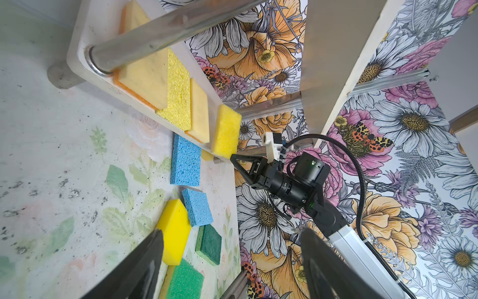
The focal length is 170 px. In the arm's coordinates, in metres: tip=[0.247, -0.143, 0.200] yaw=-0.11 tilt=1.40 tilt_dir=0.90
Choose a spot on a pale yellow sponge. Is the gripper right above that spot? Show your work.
Pale yellow sponge: at (198, 132)
Spot straight below the gripper: (20, 242)
Offset right in the picture ≈ 0.144 m
Offset up in the picture ≈ 0.184 m
Picture right, in the arm's axes = (cos(yaw), sin(yaw)) = (cos(-0.11), sin(-0.11)) = (0.994, -0.110)
Picture up, in the arm's axes = (-sin(yaw), cos(yaw)) = (0.110, 0.994)
Move = offset right * picture right + offset up * picture up = 0.144 * (0.994, -0.110) + 0.184 * (0.110, 0.994) = (0.163, 0.167) m
Target = tip + move = (0.247, -0.143) + (0.163, 0.167) = (0.410, 0.024) m
Distance to move = sqrt(0.163^2 + 0.167^2) = 0.233 m
Lined up (within 0.02 m)? 0.233 >= 0.02, so no
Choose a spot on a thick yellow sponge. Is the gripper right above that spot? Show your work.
Thick yellow sponge: at (228, 121)
Spot straight below the gripper: (20, 242)
Offset right in the picture ≈ 0.232 m
Offset up in the picture ≈ 0.265 m
Picture right, in the arm's axes = (cos(yaw), sin(yaw)) = (cos(-0.11), sin(-0.11)) = (0.994, -0.110)
Picture up, in the arm's axes = (-sin(yaw), cos(yaw)) = (0.110, 0.994)
Move = offset right * picture right + offset up * picture up = 0.232 * (0.994, -0.110) + 0.265 * (0.110, 0.994) = (0.260, 0.238) m
Target = tip + move = (0.247, -0.143) + (0.260, 0.238) = (0.507, 0.095) m
Distance to move = sqrt(0.260^2 + 0.238^2) = 0.352 m
Lined up (within 0.02 m)? 0.352 >= 0.02, so no
